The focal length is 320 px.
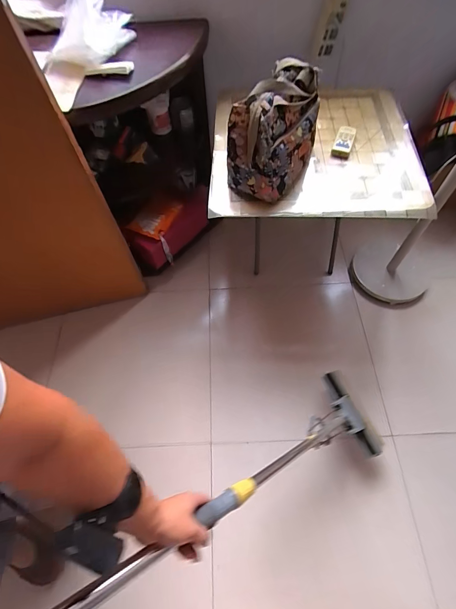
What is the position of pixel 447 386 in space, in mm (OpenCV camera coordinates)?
(775, 290, 1113)

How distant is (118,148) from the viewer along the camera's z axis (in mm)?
1069

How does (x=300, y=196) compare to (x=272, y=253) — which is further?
(x=272, y=253)

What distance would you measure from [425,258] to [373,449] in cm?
83.2

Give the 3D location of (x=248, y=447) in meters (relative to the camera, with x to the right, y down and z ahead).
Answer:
(0.066, 0.470, 1.041)

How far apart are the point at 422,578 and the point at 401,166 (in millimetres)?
1142

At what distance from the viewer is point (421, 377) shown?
1.16 metres

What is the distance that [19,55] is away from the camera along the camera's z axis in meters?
0.59

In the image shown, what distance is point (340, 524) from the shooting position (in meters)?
0.98

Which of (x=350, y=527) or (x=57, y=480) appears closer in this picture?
(x=57, y=480)

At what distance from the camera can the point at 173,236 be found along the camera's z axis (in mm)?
1362

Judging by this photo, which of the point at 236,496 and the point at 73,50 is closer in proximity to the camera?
the point at 236,496

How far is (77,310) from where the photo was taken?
4.197 feet

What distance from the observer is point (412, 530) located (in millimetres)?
906

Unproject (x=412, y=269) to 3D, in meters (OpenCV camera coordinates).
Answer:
(0.751, -0.141, 1.283)

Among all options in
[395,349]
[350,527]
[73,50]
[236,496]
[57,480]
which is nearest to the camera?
[57,480]

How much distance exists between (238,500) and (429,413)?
0.88 metres

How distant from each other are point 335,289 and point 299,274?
0.671 feet

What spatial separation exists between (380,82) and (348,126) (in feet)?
0.93

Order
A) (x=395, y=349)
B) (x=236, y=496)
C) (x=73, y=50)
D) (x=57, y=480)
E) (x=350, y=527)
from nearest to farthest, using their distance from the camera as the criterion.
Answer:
(x=57, y=480)
(x=236, y=496)
(x=73, y=50)
(x=350, y=527)
(x=395, y=349)

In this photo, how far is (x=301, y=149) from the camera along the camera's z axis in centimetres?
82.2

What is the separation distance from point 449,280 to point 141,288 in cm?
124.6

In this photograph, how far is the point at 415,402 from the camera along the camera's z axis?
3.670ft
